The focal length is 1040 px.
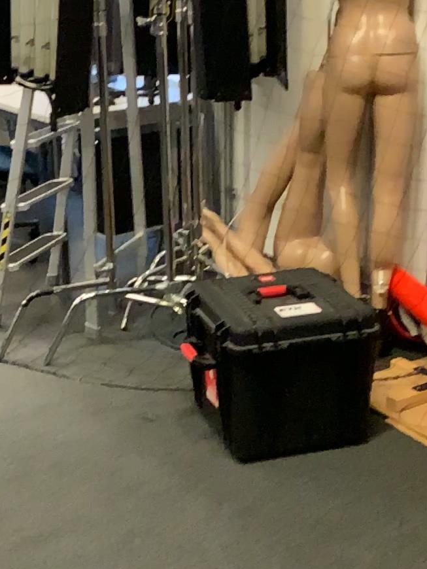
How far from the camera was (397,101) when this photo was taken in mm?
3496

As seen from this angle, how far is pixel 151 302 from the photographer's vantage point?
4.18 meters

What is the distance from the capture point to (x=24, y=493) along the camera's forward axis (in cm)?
286

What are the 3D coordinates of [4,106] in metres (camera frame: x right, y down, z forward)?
(-0.75, -0.64, 3.71)

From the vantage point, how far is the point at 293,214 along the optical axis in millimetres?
4014

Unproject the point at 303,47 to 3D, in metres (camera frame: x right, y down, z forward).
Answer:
(0.36, -0.94, 4.13)

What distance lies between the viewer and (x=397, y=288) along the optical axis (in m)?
3.60

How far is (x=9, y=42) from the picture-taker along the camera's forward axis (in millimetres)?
3565

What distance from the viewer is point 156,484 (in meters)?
2.91

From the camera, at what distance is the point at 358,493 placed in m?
2.86

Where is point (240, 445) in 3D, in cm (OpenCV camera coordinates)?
(7, 46, 299)

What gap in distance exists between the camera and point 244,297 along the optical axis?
3126mm
